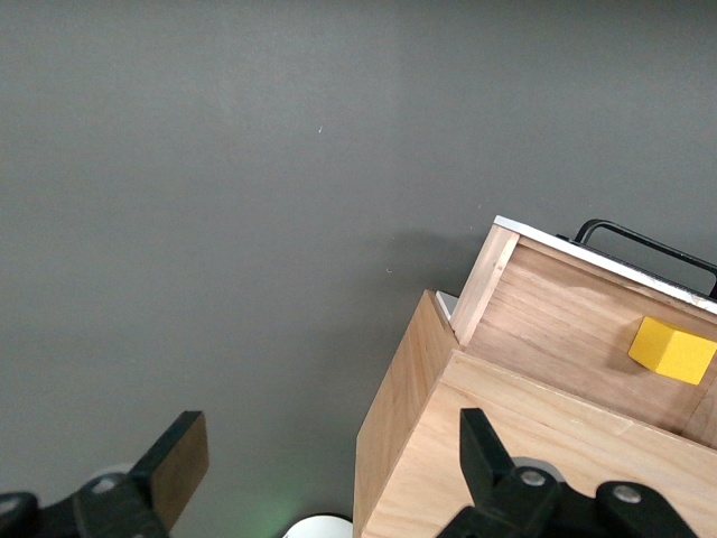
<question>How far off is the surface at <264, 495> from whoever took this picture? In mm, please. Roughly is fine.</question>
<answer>~692 millimeters</answer>
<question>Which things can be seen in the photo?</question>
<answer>Wooden drawer unit, yellow block, black handle, gripper fingers, white rounded object, grey surface</answer>
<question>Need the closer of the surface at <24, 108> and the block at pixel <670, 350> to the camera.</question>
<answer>the block at pixel <670, 350></answer>
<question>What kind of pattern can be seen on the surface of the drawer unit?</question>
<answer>It has a natural wood grain pattern.</answer>
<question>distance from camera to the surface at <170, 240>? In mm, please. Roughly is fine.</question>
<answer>~590 millimeters</answer>
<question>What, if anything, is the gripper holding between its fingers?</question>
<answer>Nothing</answer>
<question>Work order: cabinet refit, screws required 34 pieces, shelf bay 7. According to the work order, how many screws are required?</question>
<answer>The work order requires 34 pieces.</answer>
